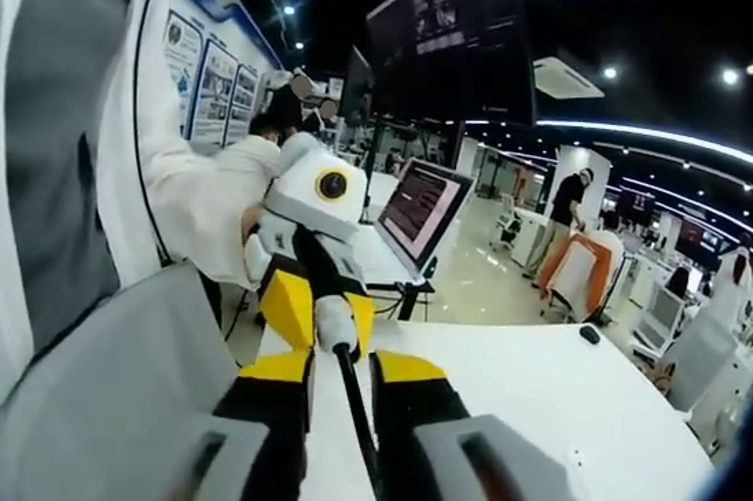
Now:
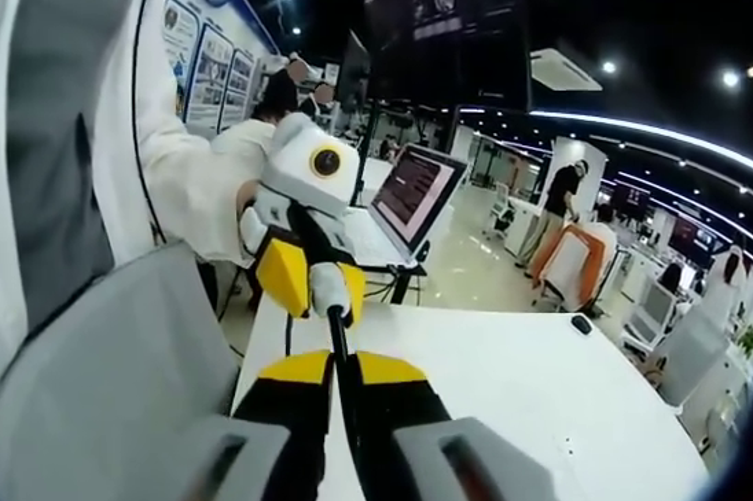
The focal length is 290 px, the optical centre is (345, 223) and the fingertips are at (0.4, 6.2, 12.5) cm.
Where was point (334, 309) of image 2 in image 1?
[341, 346]
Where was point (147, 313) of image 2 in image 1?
[154, 334]
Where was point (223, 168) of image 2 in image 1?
[227, 190]
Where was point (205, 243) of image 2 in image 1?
[210, 264]
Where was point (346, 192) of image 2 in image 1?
[354, 216]
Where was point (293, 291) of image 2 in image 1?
[297, 326]
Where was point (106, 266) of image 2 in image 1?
[112, 288]
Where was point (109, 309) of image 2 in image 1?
[115, 330]
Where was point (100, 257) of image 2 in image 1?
[106, 279]
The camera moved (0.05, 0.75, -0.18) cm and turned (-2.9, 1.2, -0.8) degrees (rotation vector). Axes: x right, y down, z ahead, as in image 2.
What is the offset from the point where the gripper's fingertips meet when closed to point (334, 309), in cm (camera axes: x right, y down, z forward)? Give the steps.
In image 1: (341, 346)
Lens distortion: too large to triangulate
Estimated depth ≈ 13.8 cm
Right of the camera = (x − centre x) × depth / focal length = (334 − 345) × 13.8 / 290 = -0.5 cm
Down from the camera = (y − centre y) × depth / focal length = (309 − 223) × 13.8 / 290 = 4.1 cm
Offset = (right, down, depth) − fingertips = (-0.5, 4.1, 13.8) − (0.4, 6.2, 12.5) = (-0.9, -2.1, 1.3) cm
Would the fingertips close on that exact spot? no
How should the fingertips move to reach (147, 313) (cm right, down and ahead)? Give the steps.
In image 1: (154, 334)
Lens distortion: too large to triangulate
Estimated depth ≈ 25.8 cm
Right of the camera ≈ -22.2 cm
Down from the camera ≈ 10.1 cm
Offset = (right, down, depth) − fingertips = (-22.2, 10.1, 25.8) − (0.4, 6.2, 12.5) = (-22.6, 3.9, 13.3) cm
Would the fingertips close on that exact spot? no
